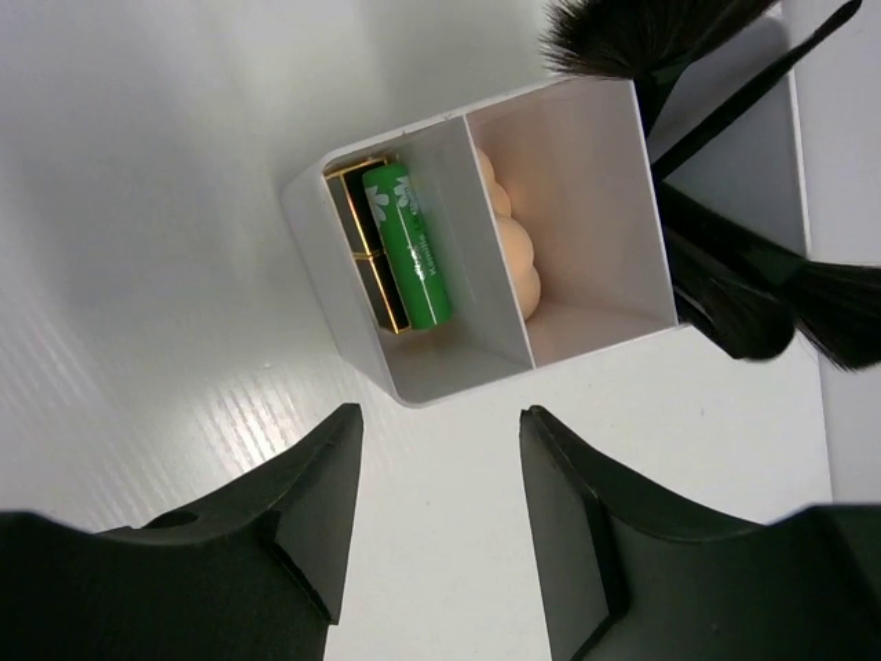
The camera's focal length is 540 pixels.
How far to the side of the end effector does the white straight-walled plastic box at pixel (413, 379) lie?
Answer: Left 1.2 centimetres
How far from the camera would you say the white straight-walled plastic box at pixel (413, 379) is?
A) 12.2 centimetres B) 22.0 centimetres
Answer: B
